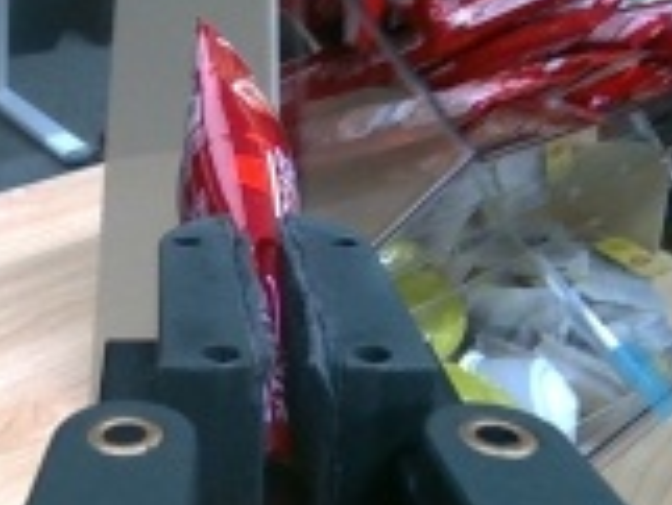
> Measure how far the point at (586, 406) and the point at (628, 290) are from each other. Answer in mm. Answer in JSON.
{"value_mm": 99}
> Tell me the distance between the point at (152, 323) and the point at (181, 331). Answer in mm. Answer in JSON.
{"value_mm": 249}
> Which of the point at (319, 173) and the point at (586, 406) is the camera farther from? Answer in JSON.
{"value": "point at (586, 406)"}
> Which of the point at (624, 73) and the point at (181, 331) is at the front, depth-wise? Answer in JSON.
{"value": "point at (181, 331)"}
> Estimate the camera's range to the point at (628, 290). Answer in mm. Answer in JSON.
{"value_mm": 443}
